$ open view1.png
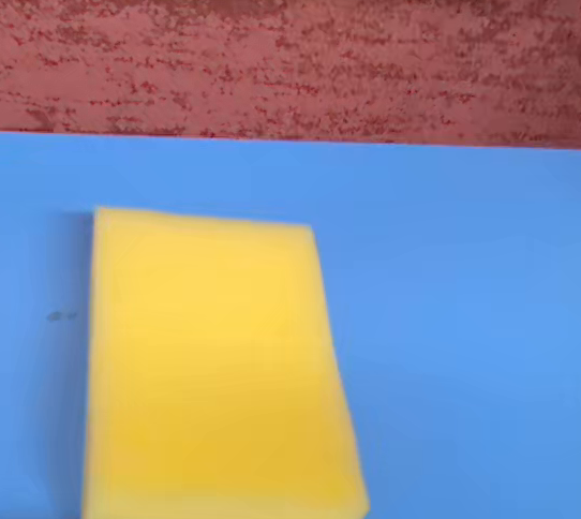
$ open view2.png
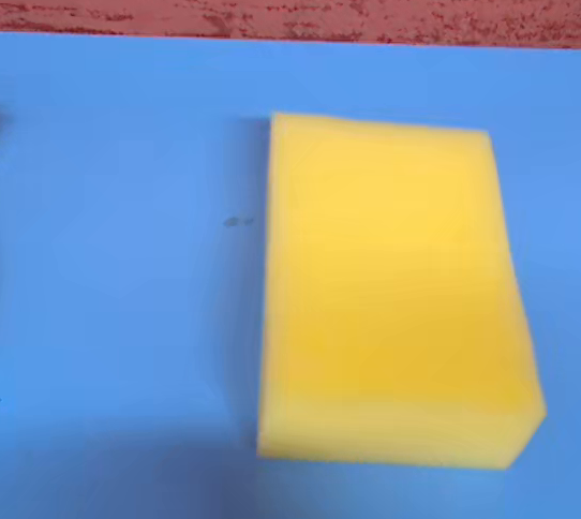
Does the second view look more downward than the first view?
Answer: yes
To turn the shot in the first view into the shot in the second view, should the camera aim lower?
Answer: yes
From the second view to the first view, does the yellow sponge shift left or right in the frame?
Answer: left
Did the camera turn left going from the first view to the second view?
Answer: yes
